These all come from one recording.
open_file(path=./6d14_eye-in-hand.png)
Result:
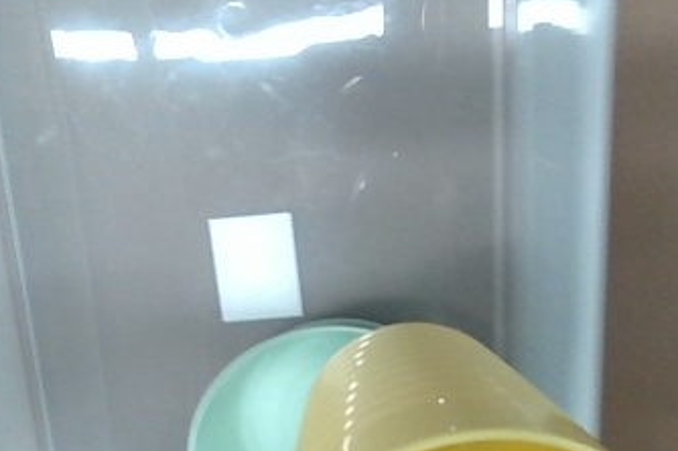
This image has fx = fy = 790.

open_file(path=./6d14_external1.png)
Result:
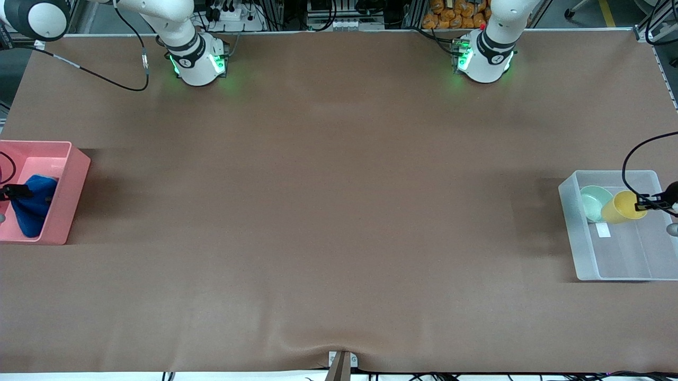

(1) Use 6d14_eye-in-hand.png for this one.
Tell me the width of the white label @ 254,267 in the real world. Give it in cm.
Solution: 3.6 cm
